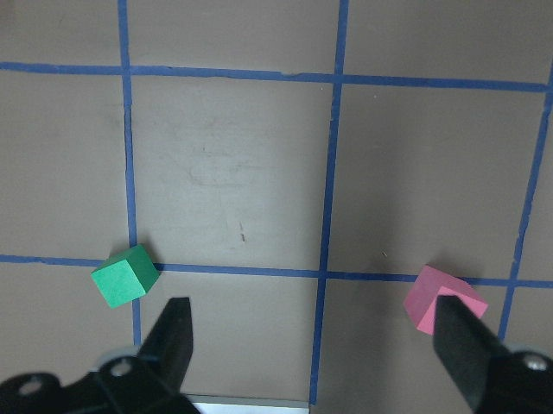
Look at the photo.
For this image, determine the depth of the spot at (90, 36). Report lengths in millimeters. 446 mm
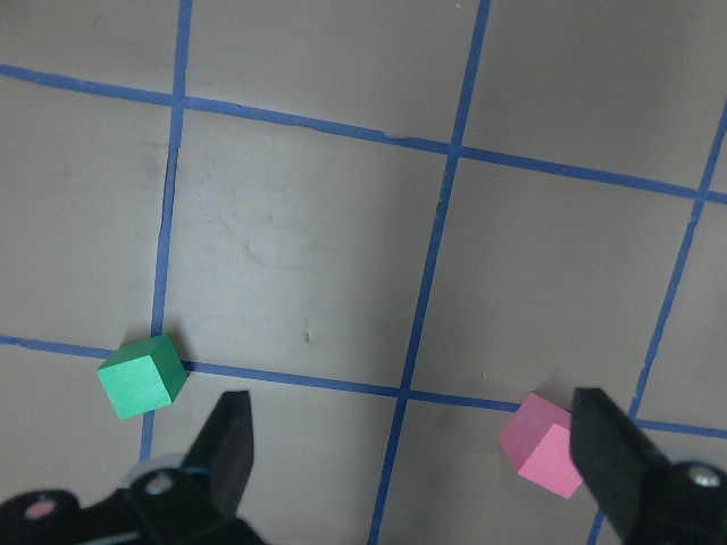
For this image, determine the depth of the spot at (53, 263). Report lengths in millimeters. 469 mm
